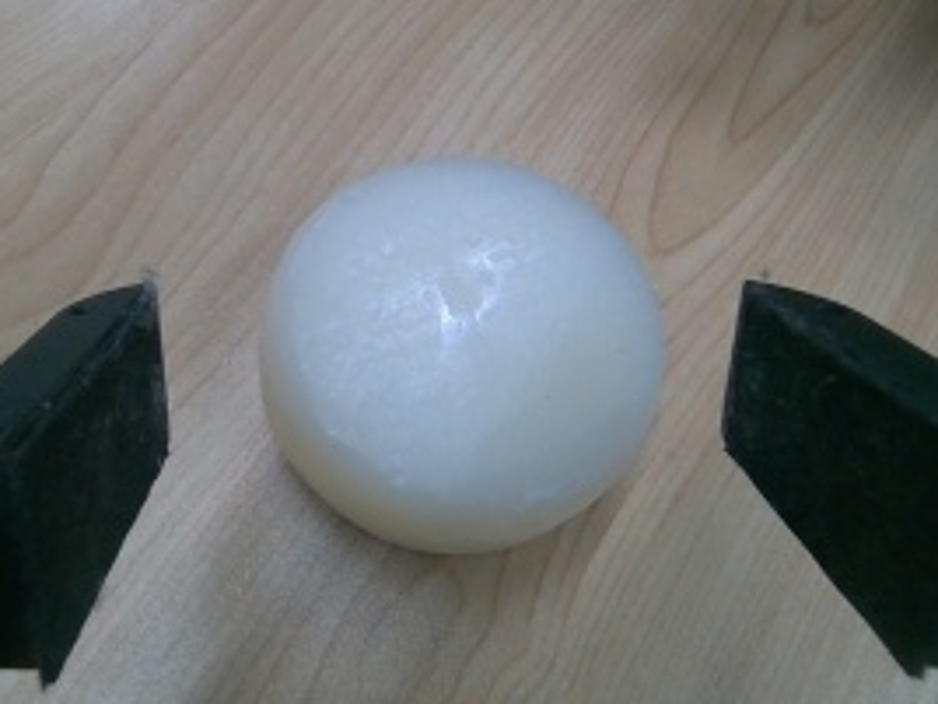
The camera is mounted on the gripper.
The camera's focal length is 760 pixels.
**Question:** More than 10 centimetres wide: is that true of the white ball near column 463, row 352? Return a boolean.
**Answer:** false

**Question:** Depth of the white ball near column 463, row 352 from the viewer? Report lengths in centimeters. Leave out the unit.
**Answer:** 11.2

